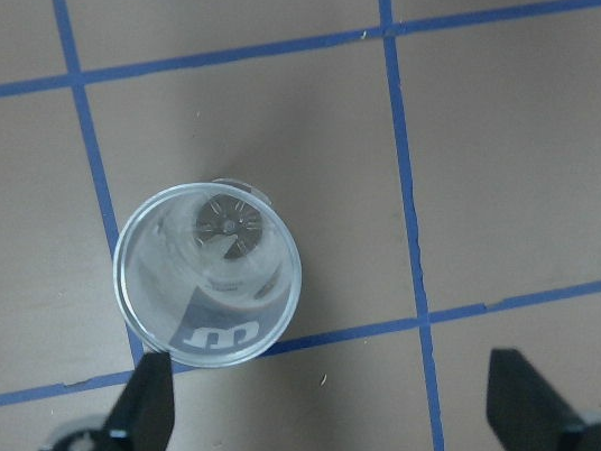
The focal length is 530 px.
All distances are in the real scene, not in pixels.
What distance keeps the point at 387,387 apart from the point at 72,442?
38.4 cm

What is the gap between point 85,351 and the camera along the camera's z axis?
42.0cm

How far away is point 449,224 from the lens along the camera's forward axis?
1.435 ft

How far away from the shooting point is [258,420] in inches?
17.35

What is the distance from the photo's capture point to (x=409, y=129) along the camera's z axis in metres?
0.42

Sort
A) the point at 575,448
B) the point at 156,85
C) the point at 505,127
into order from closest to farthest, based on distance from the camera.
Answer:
the point at 575,448
the point at 156,85
the point at 505,127

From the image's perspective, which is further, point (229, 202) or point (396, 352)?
point (396, 352)

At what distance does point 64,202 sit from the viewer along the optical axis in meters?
0.41

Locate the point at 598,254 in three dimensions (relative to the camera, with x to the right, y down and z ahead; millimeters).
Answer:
(256, 25, 453)

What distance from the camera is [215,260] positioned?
0.42 metres

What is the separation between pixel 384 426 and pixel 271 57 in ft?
1.05

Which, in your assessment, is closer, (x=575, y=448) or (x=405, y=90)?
(x=575, y=448)

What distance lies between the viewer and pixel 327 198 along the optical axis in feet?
1.39

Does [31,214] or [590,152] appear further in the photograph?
[590,152]

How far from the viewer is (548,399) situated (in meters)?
0.12

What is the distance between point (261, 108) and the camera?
1.351 feet

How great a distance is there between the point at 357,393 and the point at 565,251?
215mm

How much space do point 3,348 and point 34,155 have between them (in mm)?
156

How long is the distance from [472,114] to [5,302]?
1.321 feet

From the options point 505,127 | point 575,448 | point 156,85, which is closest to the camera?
point 575,448

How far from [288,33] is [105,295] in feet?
0.83

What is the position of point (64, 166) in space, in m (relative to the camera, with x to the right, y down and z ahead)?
(-0.182, -0.045, 0.402)

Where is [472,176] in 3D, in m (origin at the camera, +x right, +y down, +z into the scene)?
(0.141, -0.040, 0.435)
